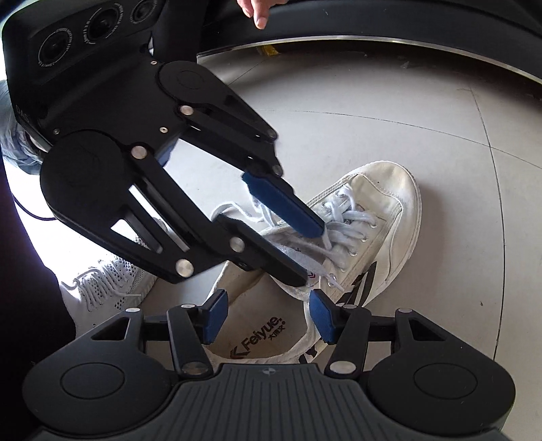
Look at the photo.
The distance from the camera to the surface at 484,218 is 20.7 cm.
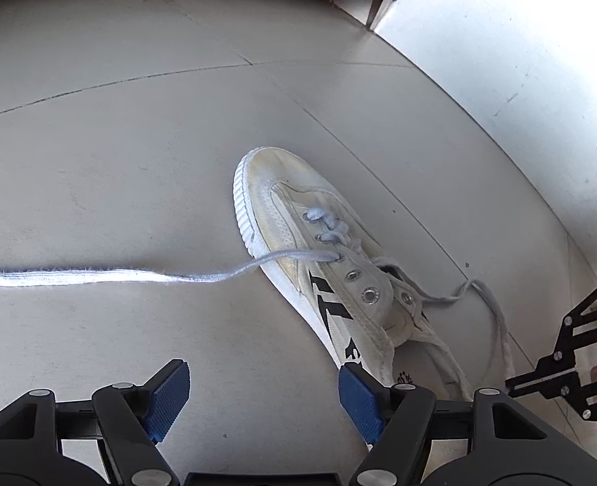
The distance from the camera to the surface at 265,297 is 27.2 cm.
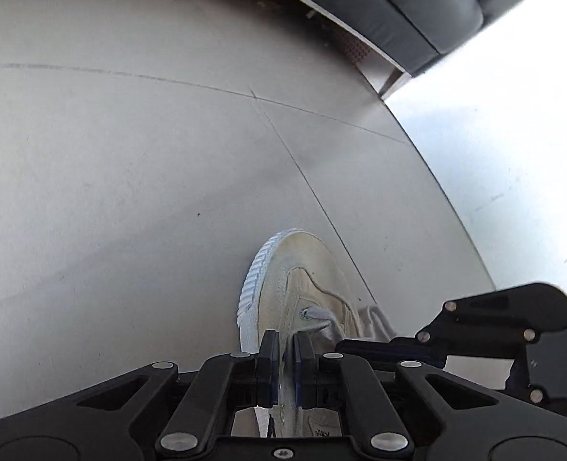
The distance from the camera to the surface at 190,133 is 34.1 cm.
